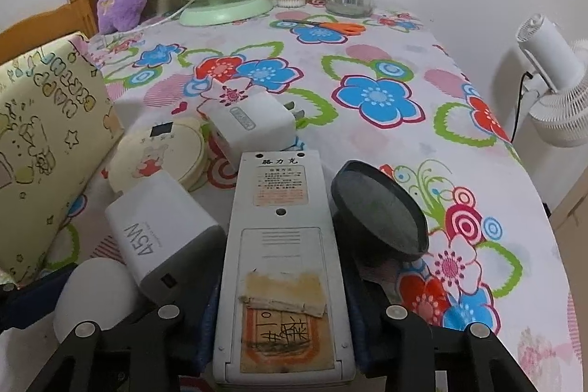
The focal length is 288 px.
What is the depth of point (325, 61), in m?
0.282
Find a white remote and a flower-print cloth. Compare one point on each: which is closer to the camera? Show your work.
White remote: at (279, 262), depth ≈ 10.3 cm
Flower-print cloth: at (377, 62), depth ≈ 28.3 cm
Comparison: 10.3 < 28.3
Answer: white remote
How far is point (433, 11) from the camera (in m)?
0.475
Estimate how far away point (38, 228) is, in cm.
13.0
